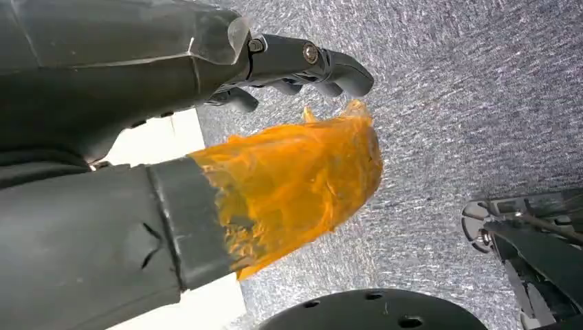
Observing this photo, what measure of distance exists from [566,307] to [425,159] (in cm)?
37.8

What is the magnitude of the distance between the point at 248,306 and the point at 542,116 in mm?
1189

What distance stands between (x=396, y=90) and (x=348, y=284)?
500 mm

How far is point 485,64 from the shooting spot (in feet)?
1.489

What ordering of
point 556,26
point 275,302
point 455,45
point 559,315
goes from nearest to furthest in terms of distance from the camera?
point 559,315 → point 556,26 → point 455,45 → point 275,302

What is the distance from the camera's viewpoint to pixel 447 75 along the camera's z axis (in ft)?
1.638

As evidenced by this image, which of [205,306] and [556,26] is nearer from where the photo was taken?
[556,26]

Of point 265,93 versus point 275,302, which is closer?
point 265,93

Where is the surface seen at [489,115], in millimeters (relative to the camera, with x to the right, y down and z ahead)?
(305, -81, 462)

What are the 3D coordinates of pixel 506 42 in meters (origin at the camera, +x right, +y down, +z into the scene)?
(0.309, -0.183, 0.429)

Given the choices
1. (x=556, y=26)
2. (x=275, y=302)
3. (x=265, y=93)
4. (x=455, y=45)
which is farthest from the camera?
(x=275, y=302)

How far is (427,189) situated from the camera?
56.3 centimetres

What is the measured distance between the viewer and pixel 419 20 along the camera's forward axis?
0.517 metres

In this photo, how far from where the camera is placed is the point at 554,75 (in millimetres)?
397

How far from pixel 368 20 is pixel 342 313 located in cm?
60.2

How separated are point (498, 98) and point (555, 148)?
10.3 centimetres

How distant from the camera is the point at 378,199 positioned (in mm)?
651

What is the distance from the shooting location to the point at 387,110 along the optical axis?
59.6 cm

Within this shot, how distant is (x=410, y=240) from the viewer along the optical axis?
2.005 ft

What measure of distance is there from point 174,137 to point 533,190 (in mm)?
1043

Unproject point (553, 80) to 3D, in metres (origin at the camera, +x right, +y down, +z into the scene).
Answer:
(0.351, -0.119, 0.398)

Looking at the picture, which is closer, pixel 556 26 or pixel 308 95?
pixel 556 26

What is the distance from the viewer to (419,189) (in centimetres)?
57.4
